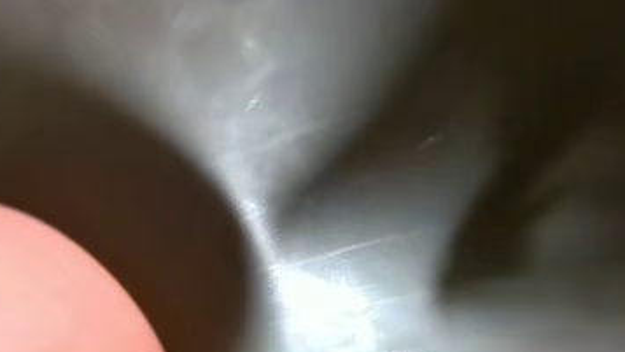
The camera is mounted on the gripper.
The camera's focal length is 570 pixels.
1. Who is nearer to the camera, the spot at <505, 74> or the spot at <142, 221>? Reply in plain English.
Of the spot at <505, 74> and the spot at <142, 221>, nearest the camera position is the spot at <505, 74>.
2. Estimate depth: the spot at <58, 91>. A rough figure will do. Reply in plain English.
The distance from the camera to the spot at <58, 91> is 12 cm.
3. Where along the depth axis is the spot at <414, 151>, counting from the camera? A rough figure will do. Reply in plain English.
Along the camera's viewing axis, the spot at <414, 151> is 10 cm out.
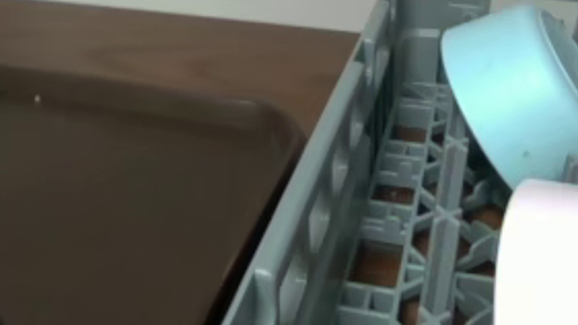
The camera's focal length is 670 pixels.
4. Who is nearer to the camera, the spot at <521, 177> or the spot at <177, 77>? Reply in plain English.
Of the spot at <521, 177> and the spot at <177, 77>, nearest the camera position is the spot at <521, 177>.
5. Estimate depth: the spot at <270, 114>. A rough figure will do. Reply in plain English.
The distance from the camera to the spot at <270, 114> is 48 cm.
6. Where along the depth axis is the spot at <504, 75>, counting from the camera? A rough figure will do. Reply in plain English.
Along the camera's viewing axis, the spot at <504, 75> is 31 cm out.
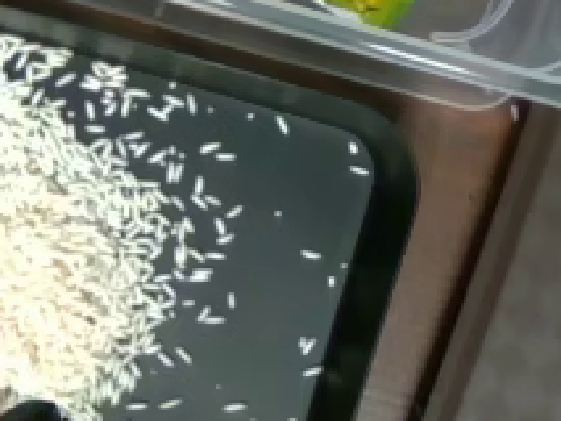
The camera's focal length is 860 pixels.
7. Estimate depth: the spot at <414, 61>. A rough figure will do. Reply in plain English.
The distance from the camera to the spot at <414, 61> is 19 cm.
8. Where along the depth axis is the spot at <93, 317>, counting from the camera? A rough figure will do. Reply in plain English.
Along the camera's viewing axis, the spot at <93, 317> is 30 cm out.
